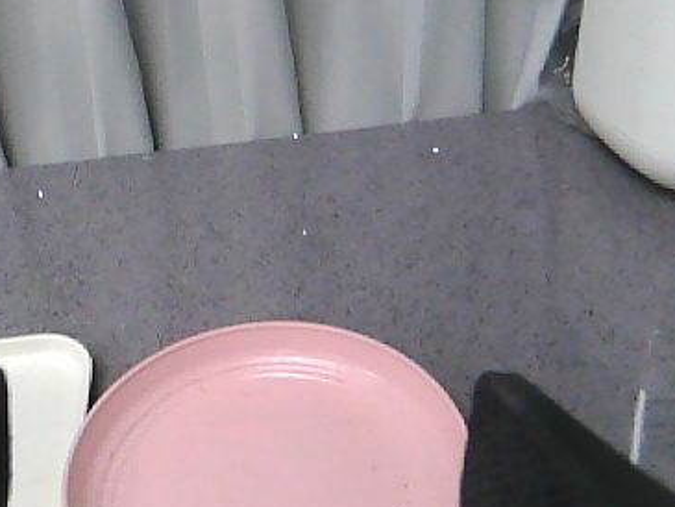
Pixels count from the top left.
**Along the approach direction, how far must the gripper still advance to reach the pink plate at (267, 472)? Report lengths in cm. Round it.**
28

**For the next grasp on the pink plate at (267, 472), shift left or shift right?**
right

